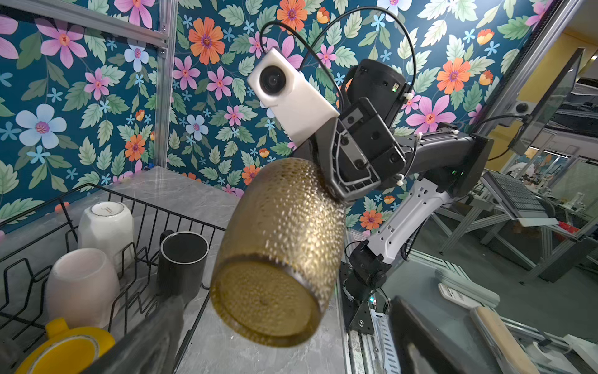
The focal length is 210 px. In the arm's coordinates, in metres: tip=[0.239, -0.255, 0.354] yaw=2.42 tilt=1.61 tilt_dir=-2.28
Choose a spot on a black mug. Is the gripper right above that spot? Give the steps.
Black mug: pixel (183, 246)
Where the gripper would land: (285, 310)
Error right in the picture ~ -0.134 m
Error up in the picture ~ 0.246 m
Picture right, in the arm's axes = (cos(yaw), sin(yaw)) = (cos(2.42), sin(2.42)) = (-0.751, 0.661)
Picture up, in the arm's axes = (-sin(yaw), cos(yaw)) = (-0.661, -0.751)
Move = error right * picture right + error up * picture up = -0.134 * (-0.751, 0.661) + 0.246 * (-0.661, -0.751) = (-0.062, -0.273) m
New position = tip + move = (0.239, -0.255) + (-0.062, -0.273) = (0.177, -0.528) m
Length of the move = sqrt((-0.062)**2 + (-0.273)**2) = 0.280 m
Lined up (within 0.02 m)? 0.280 >= 0.02, so no
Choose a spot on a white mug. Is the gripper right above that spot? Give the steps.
White mug: pixel (82, 287)
Where the gripper would land: (285, 310)
Error right in the picture ~ -0.223 m
Error up in the picture ~ 0.141 m
Picture right, in the arm's axes = (cos(yaw), sin(yaw)) = (cos(2.42), sin(2.42)) = (-0.751, 0.661)
Picture up, in the arm's axes = (-sin(yaw), cos(yaw)) = (-0.661, -0.751)
Move = error right * picture right + error up * picture up = -0.223 * (-0.751, 0.661) + 0.141 * (-0.661, -0.751) = (0.074, -0.253) m
New position = tip + move = (0.239, -0.255) + (0.074, -0.253) = (0.313, -0.508) m
Length of the move = sqrt(0.074**2 + (-0.253)**2) = 0.264 m
Lined up (within 0.02 m)? 0.264 >= 0.02, so no
